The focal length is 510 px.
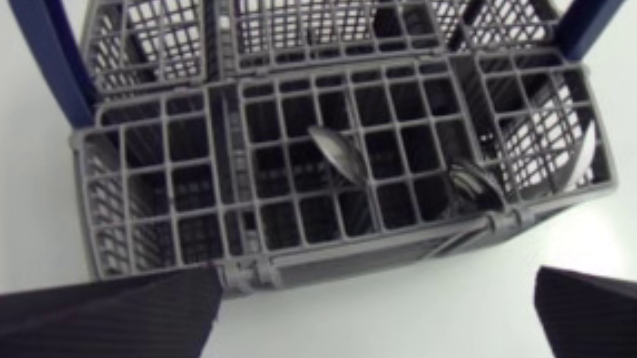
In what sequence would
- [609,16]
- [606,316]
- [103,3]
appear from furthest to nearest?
[103,3]
[609,16]
[606,316]

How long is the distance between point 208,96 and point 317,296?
146mm

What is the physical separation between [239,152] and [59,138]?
193 millimetres

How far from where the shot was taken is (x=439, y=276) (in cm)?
29.4

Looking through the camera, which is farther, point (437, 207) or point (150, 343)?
point (437, 207)

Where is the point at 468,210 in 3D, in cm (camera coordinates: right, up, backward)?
(5.7, -1.2, -18.6)

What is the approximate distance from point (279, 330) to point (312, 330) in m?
0.019

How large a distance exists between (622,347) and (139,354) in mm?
78

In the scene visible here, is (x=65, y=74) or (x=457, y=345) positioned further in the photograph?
(x=457, y=345)

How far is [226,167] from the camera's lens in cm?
18.7

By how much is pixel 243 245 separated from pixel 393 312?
0.140 meters

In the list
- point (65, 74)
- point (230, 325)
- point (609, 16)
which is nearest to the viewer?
point (65, 74)

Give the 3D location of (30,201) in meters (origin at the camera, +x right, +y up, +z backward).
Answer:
(-0.191, -0.017, -0.295)

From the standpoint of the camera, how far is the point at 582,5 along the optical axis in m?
0.179

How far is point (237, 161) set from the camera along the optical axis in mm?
186

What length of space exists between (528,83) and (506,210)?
70 mm

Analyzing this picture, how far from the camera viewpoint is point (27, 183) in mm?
299

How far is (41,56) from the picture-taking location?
139 mm

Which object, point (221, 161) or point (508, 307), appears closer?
point (221, 161)

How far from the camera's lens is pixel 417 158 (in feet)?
0.664

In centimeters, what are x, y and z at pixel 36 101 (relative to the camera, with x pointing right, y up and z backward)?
(-20.2, 5.2, -31.7)

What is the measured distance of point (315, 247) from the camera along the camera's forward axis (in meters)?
0.178

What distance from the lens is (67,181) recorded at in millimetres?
301
